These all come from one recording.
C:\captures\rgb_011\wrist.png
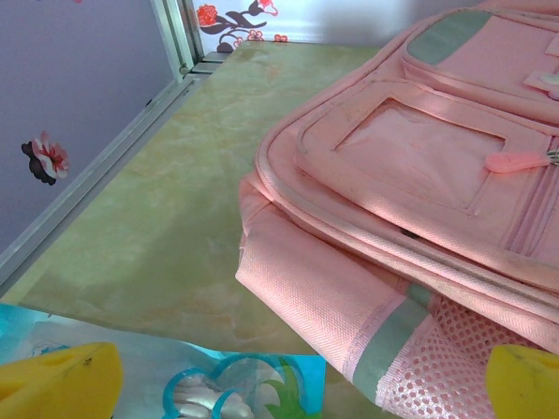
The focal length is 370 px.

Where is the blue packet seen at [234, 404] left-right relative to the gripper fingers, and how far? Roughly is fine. Left: 0.03 meters
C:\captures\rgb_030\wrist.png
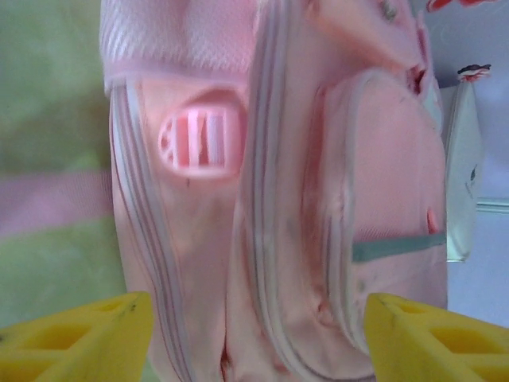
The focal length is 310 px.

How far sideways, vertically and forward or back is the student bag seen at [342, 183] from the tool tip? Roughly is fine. Right: 0.04 meters, up: 0.01 meters, forward: 0.05 meters
